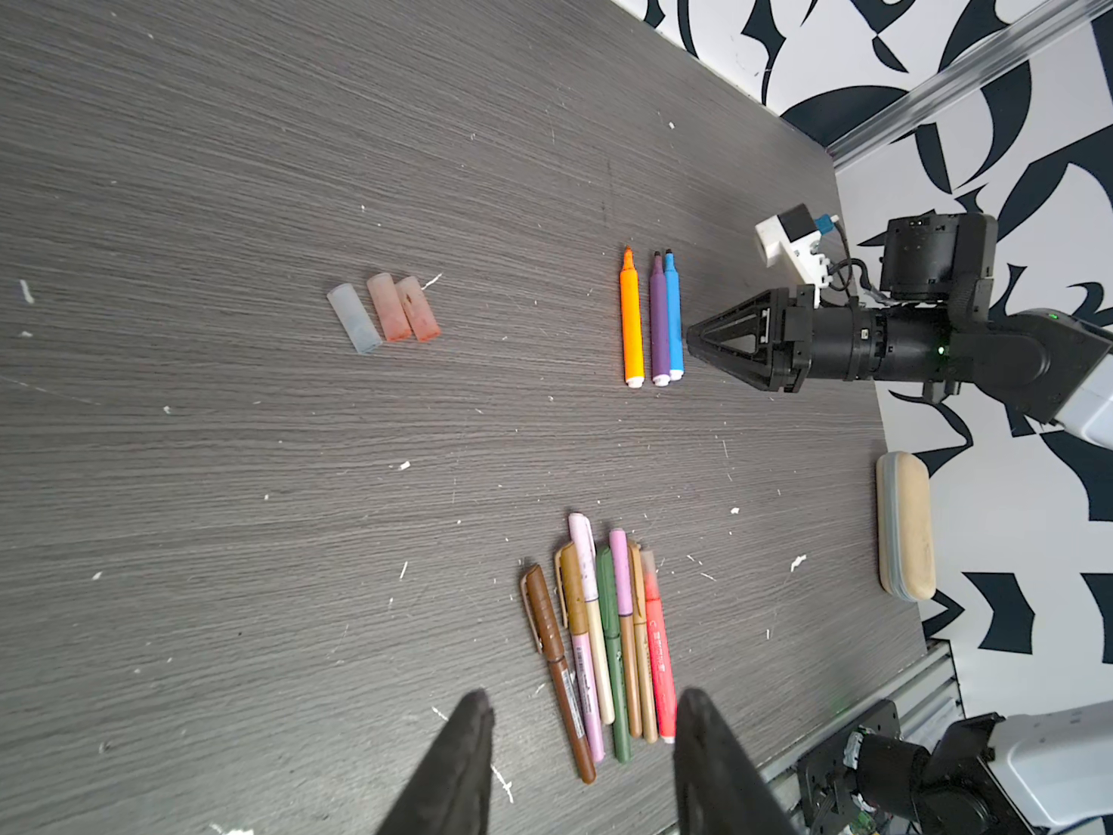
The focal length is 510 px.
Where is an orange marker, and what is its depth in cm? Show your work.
Position in the image: (630, 272)
Opposite edges: (627, 248), (635, 387)
Size in pixels = sqrt((635 - 627)**2 + (387 - 248)**2) = 139 px
True size ~ 12.0 cm
Distance from the camera = focal length * true size / size in pixels = 510 * 12.0 / 139 = 44.0 cm
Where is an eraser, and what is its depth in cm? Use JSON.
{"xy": [383, 288], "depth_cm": 30.8}
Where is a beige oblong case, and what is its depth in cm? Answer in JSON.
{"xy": [902, 477], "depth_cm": 65.7}
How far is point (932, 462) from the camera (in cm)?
74.6
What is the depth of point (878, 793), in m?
0.489
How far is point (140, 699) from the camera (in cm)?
22.1
